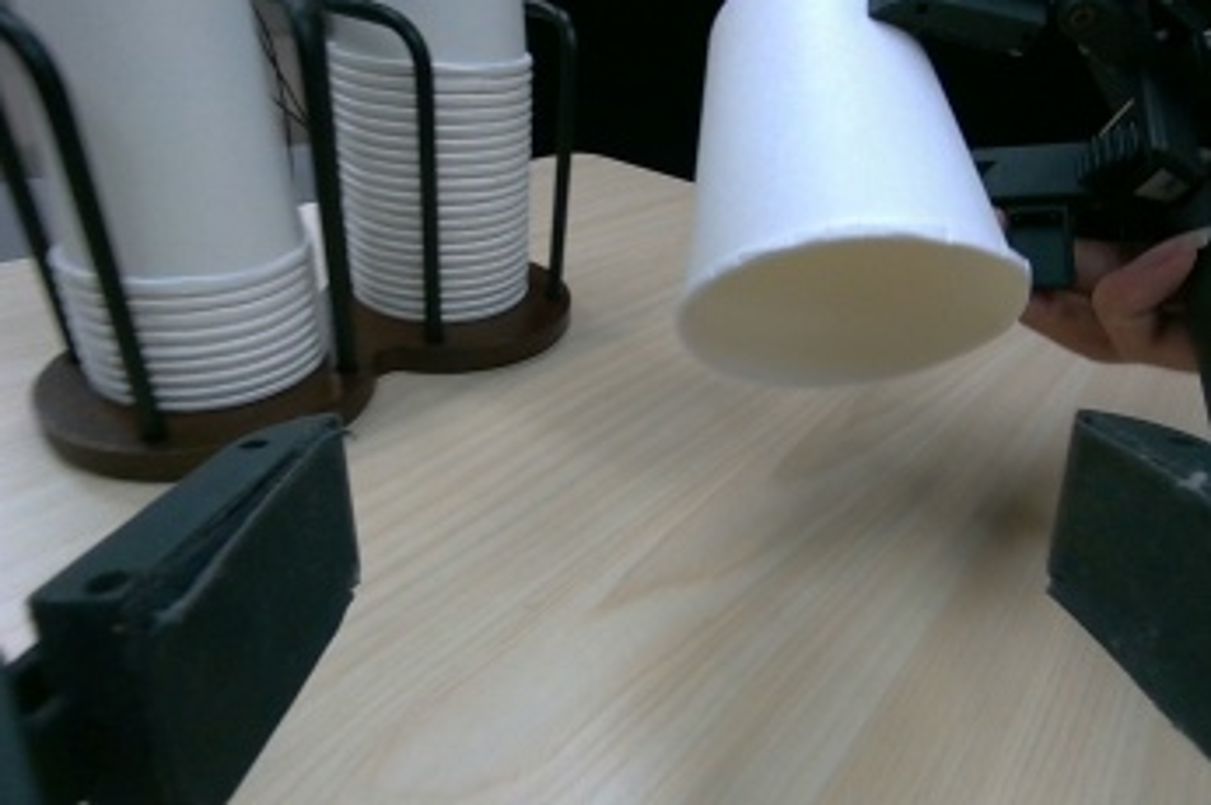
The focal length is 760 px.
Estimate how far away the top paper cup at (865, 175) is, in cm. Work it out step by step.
Real size ≈ 6.1 cm
Opposite edges: (698, 175), (974, 175)
Size in pixels = 974 − 698 = 276 px
Distance = focal length × real size ÷ size in pixels = 760 × 6.1 ÷ 276 = 16.8 cm
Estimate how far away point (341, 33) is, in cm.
26.4
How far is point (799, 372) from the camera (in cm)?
19.5
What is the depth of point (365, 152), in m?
0.277
